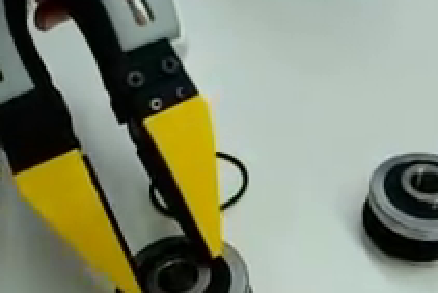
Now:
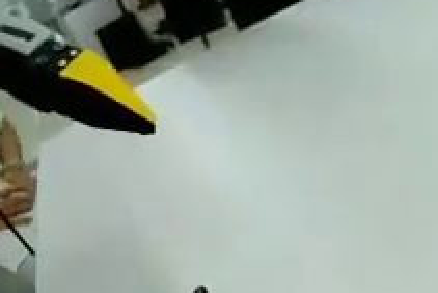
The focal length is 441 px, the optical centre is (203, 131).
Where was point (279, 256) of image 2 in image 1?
[238, 103]
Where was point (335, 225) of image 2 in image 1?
[291, 91]
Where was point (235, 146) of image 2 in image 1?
[218, 27]
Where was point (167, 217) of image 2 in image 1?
hidden
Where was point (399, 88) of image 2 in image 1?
[372, 15]
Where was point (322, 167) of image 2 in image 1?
[290, 52]
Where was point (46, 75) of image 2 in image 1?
moved
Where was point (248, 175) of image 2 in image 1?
[224, 48]
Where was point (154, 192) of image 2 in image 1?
hidden
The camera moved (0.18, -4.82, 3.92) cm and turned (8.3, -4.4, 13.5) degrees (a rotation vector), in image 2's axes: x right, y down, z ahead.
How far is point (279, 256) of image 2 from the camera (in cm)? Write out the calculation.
Match in image 1: (238, 103)
Lens distortion: too large to triangulate
Depth by eye ≈ 20.8 cm
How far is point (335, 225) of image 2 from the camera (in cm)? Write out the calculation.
Match in image 1: (291, 91)
Lens distortion: too large to triangulate
Depth by eye ≈ 20.9 cm
